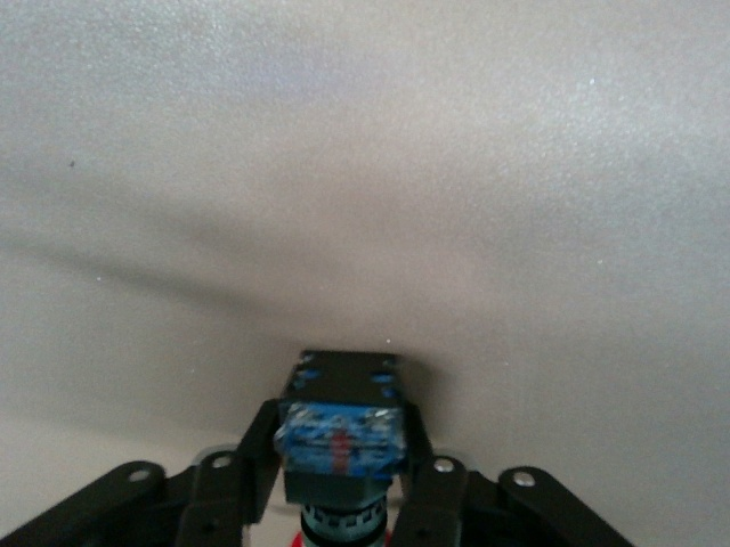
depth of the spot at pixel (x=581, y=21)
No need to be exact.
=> ~4 inches
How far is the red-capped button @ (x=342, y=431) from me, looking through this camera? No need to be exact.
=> ~5 inches
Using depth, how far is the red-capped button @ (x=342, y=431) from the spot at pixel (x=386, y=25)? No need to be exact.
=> ~4 inches
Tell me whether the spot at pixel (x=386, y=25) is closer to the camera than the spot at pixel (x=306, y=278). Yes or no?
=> yes
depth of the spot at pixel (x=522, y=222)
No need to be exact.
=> ~5 inches
